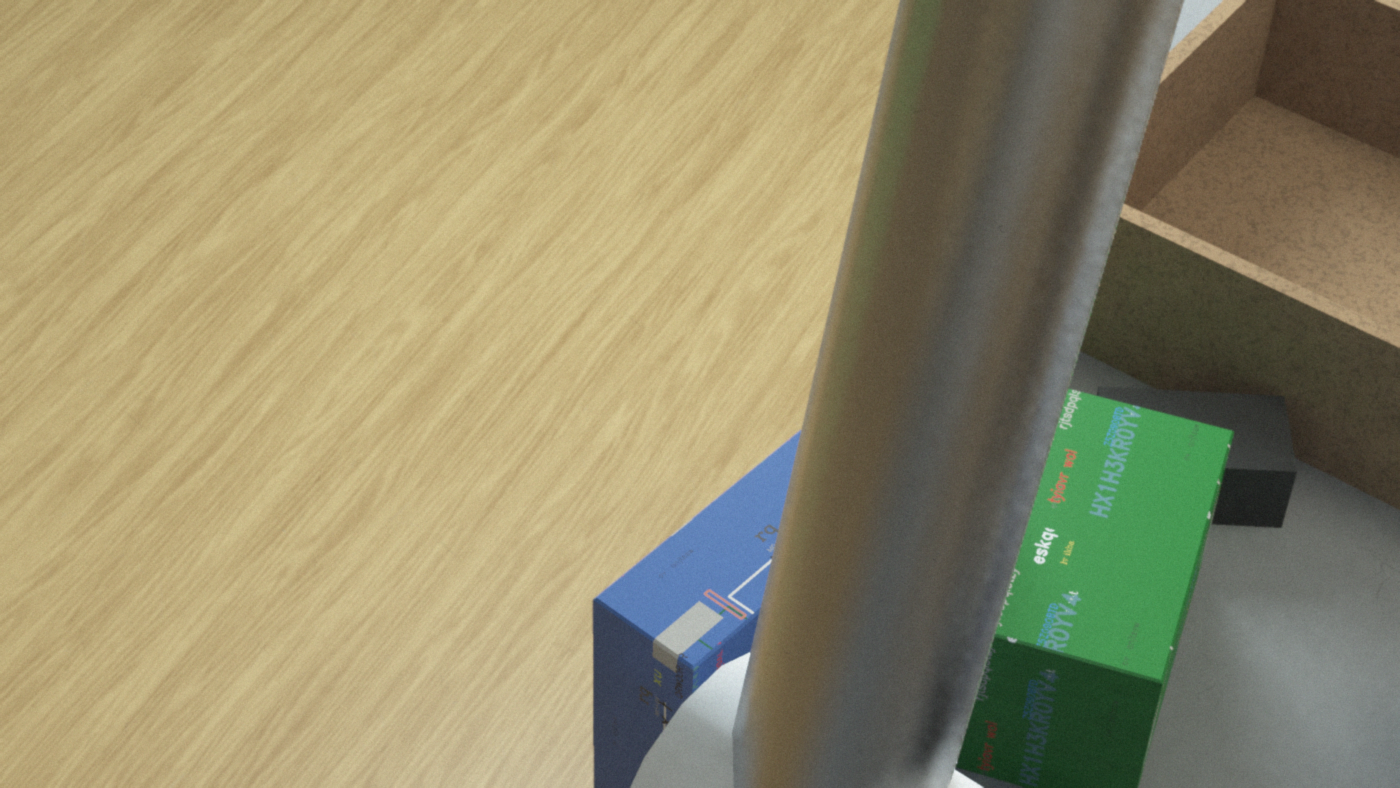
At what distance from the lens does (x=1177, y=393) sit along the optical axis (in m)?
0.97

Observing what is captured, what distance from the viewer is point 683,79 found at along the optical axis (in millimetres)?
2270

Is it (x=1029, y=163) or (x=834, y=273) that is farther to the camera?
(x=834, y=273)

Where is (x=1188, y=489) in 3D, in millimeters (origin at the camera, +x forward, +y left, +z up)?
(874, -168, -33)

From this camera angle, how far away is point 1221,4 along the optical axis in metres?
1.08

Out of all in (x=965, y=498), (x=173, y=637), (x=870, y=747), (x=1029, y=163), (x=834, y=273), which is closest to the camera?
(x=1029, y=163)

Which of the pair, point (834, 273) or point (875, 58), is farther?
point (875, 58)

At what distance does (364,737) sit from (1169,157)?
0.85 metres

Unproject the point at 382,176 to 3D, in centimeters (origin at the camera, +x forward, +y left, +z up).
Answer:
(216.2, 27.1, 18.5)

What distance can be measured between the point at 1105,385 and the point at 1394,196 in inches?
7.18

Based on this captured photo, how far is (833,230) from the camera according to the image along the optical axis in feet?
6.98

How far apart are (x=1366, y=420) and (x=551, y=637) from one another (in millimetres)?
934

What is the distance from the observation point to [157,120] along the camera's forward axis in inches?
86.93

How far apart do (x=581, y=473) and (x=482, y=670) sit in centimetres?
20.3

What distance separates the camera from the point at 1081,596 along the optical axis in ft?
2.75

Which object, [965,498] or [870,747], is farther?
[870,747]

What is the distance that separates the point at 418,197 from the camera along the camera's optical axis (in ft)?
7.03

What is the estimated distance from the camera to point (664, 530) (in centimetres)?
188.0

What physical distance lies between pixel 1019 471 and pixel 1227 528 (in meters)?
0.44

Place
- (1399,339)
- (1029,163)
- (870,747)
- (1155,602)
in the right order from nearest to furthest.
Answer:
(1029,163) < (870,747) < (1155,602) < (1399,339)

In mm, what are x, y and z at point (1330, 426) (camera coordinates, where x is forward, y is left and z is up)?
(969, -241, -12)

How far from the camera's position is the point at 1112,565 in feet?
2.78

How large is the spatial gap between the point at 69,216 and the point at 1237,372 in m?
1.36
